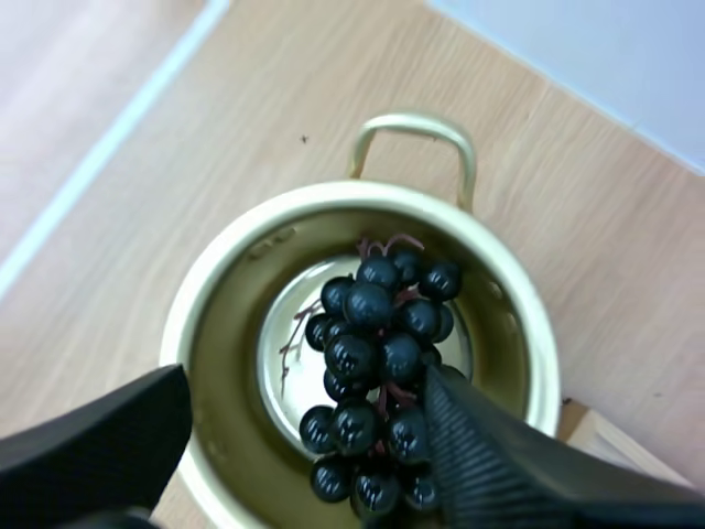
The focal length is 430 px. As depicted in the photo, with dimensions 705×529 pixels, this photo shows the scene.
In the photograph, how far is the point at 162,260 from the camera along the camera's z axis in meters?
0.264

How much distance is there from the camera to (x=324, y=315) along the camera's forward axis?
0.693ft

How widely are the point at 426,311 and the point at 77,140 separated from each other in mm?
255

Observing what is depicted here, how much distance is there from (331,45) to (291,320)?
0.174m

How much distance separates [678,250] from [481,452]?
0.229 m

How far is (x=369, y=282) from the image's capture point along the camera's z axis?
18.4cm

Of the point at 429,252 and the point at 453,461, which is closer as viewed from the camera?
the point at 453,461

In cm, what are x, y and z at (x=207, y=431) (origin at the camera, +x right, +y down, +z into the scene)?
(-6.6, 7.3, 18.9)

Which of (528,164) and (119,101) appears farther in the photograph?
(119,101)

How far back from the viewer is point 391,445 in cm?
16.7

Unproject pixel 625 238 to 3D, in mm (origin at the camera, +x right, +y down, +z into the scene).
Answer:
(153, -17, 242)

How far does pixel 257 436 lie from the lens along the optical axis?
22.7 cm

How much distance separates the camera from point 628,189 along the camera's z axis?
0.802 ft

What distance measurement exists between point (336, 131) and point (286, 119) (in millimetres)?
33

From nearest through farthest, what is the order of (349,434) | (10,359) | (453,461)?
(453,461) → (349,434) → (10,359)

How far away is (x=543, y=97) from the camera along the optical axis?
25.5 centimetres

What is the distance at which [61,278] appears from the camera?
0.269m

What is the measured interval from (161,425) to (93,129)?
253mm

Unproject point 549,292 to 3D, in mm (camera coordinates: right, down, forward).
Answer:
(109, 14, 242)

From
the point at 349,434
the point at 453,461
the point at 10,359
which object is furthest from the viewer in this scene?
the point at 10,359

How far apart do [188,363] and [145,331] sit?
9.3 cm

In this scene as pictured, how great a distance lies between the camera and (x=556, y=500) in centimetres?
5.5
